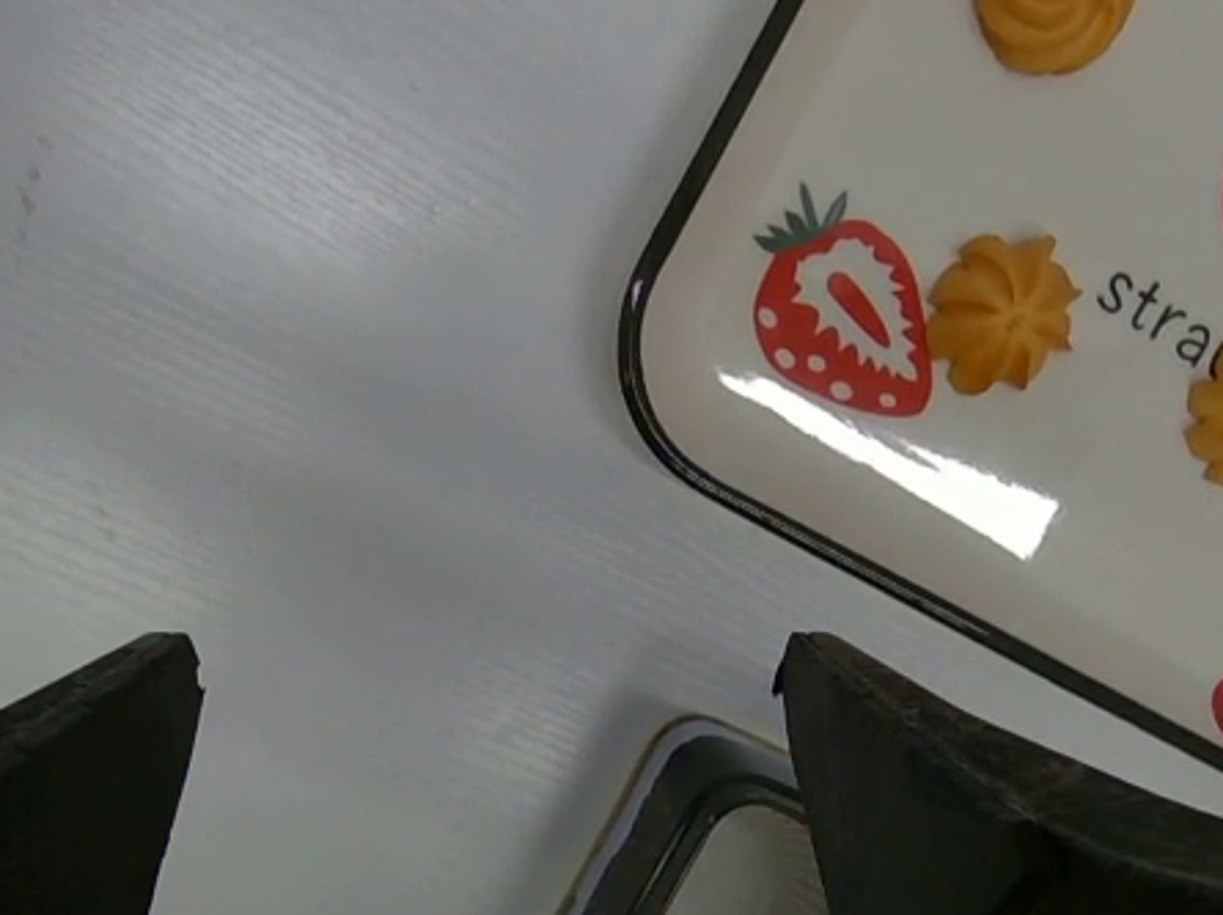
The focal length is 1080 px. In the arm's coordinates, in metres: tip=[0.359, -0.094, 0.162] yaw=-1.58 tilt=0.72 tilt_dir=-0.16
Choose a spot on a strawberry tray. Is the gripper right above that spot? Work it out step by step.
Strawberry tray: at (1051, 520)
Going straight down, the gripper lands at: (440, 500)
Gap right in the picture ≈ 0.178 m
Gap up in the picture ≈ -0.010 m
Picture right, in the arm's axes = (cos(yaw), sin(yaw)) = (cos(-1.58), sin(-1.58)) = (-0.009, -1.000)
Picture up, in the arm's axes = (-sin(yaw), cos(yaw)) = (1.000, -0.009)
Move = gap right × picture right + gap up × picture up = 0.178 × (-0.009, -1.000) + (-0.010) × (1.000, -0.009) = (-0.012, -0.178) m
Target = tip + move = (0.359, -0.094) + (-0.012, -0.178) = (0.347, -0.272) m
Distance to move = √((-0.012)² + (-0.178)²) = 0.178 m
Lined up (within 0.02 m)? 0.178 ≥ 0.02, so no
